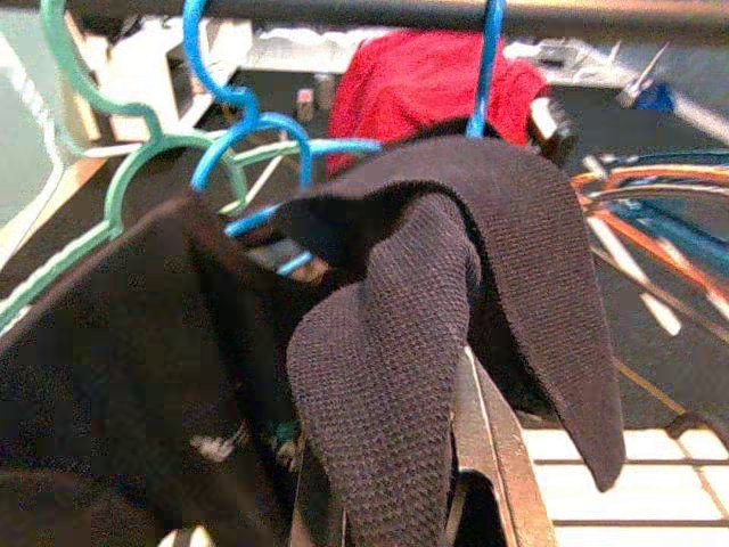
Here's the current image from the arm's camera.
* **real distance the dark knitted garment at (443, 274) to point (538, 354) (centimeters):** 3.7
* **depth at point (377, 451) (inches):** 2.4
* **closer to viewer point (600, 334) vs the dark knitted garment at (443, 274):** dark knitted garment at (443, 274)
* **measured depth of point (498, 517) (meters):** 0.062
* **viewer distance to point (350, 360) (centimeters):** 7.2
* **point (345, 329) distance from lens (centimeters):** 7.7
